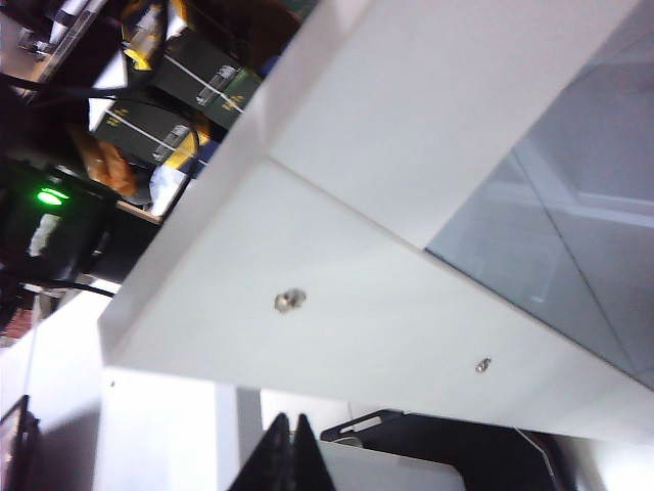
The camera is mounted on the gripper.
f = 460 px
The estimated depth of the surface at (x=77, y=209) from the camera is 0.3m.
Measured point to point, the surface at (x=34, y=46) and the surface at (x=77, y=209) are 1.6m apart.
The direct distance between the surface at (x=130, y=107) and the surface at (x=58, y=27) works out to 0.4m.
Measured in 3D, the distance from the surface at (x=53, y=63) to the surface at (x=193, y=19) is 0.5m.
Looking through the camera, the surface at (x=58, y=27) is about 1.5m away.
The surface at (x=53, y=63) lies at roughly 1.5m from the camera.
The distance from the camera to the surface at (x=193, y=19) comes out to 1.4m.
